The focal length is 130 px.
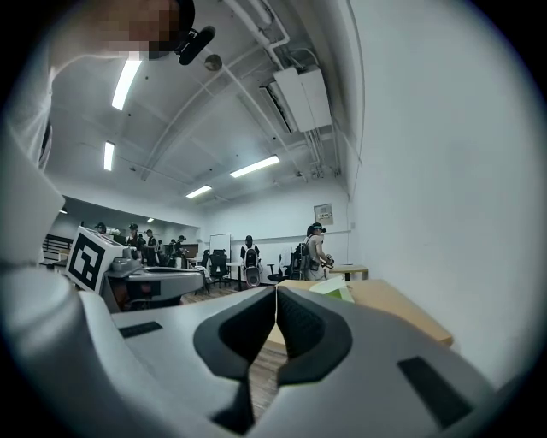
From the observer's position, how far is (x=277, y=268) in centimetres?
359.3

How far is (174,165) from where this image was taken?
3.145 meters

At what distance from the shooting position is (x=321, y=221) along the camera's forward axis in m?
3.274

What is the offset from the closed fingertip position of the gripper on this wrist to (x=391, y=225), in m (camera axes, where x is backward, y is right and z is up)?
(-0.715, 0.943, 0.019)

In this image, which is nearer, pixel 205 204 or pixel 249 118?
pixel 249 118

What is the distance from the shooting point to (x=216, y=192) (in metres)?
4.575

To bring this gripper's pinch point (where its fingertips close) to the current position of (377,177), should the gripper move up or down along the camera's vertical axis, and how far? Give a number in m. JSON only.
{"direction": "up", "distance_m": 0.460}

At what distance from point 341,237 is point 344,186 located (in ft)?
4.474

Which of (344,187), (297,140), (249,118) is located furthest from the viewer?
(344,187)

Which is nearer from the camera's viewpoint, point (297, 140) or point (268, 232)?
point (297, 140)

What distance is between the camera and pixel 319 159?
2.804 metres

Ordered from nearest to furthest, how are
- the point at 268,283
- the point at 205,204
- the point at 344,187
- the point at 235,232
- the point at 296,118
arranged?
the point at 296,118, the point at 344,187, the point at 268,283, the point at 235,232, the point at 205,204

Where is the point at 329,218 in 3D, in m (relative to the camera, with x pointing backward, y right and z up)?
(-3.191, 1.417, 0.067)

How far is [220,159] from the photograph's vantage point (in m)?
3.174

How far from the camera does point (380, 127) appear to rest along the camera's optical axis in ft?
2.089

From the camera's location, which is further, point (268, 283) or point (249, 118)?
point (268, 283)

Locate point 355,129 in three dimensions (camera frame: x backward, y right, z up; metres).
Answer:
(-1.280, 1.036, 1.171)

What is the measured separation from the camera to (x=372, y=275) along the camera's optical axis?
4.651 ft

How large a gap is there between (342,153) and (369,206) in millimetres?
1645

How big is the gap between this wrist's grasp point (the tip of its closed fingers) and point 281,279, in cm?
325.7

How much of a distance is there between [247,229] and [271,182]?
68.33 inches

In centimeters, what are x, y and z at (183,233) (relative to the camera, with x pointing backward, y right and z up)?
(-503.3, -408.4, -53.3)

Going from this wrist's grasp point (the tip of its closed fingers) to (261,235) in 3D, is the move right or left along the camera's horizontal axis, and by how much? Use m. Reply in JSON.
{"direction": "left", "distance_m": 0.426}

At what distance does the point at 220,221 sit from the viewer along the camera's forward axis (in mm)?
4923

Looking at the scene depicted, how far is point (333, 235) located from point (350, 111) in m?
2.630

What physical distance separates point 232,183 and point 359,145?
3797 millimetres

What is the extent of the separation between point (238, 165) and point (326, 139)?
7.912 feet
